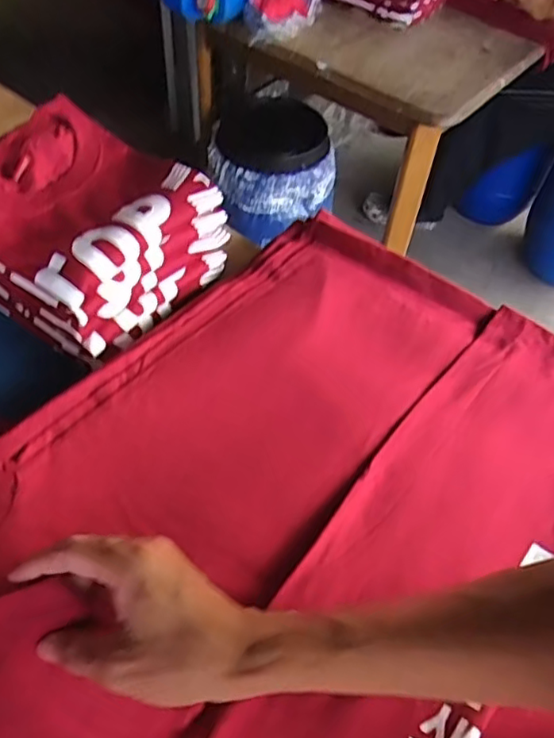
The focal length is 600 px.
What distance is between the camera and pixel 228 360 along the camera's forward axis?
0.526 m

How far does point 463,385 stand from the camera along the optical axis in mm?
533

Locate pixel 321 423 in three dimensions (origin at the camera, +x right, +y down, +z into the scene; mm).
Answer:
(38, 47, 506)

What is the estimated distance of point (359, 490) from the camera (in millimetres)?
460

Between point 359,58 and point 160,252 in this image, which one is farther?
point 359,58

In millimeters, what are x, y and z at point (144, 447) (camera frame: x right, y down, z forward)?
(-104, 62, 466)

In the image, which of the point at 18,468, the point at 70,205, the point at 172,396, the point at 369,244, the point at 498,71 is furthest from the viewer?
the point at 498,71

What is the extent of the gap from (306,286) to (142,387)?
0.198 m

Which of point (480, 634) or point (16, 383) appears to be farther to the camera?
point (16, 383)

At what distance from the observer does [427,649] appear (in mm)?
294

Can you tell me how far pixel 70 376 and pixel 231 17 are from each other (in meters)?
1.040

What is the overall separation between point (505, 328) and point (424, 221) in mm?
1415

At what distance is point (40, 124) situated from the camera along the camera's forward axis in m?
0.594

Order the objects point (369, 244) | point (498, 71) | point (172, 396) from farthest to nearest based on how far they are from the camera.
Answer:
1. point (498, 71)
2. point (369, 244)
3. point (172, 396)

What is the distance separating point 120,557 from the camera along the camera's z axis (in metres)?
0.303

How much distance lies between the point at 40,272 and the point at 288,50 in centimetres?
93.2

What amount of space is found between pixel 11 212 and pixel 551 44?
4.097ft

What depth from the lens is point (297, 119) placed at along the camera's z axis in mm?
1529

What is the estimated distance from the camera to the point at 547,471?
480 millimetres

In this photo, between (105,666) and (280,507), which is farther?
(280,507)

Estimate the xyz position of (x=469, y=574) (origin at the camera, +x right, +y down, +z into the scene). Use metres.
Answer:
(0.137, 0.148, 0.425)

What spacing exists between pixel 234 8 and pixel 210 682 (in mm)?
1330

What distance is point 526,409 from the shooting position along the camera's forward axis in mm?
521
